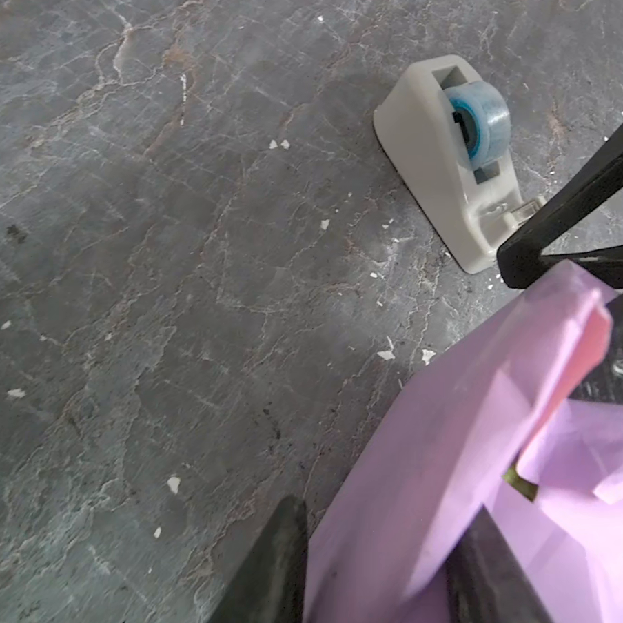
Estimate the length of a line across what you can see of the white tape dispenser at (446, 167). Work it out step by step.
Real span ≈ 6.7 cm
Endpoints: (410, 191), (510, 127)
Span in pixels = √((510 - 410)² + (191 - 127)²) = 119 px
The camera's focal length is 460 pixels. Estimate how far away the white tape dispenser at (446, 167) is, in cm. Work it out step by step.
Distance from the camera = focal length × real span / span in pixels = 460 × 6.7 / 119 = 25.9 cm
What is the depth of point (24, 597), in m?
0.160
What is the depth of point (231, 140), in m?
0.258
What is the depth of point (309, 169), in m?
0.271
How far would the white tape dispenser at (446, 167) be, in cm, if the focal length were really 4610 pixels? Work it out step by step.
Distance from the camera = focal length × real span / span in pixels = 4610 × 6.7 / 119 = 259.6 cm
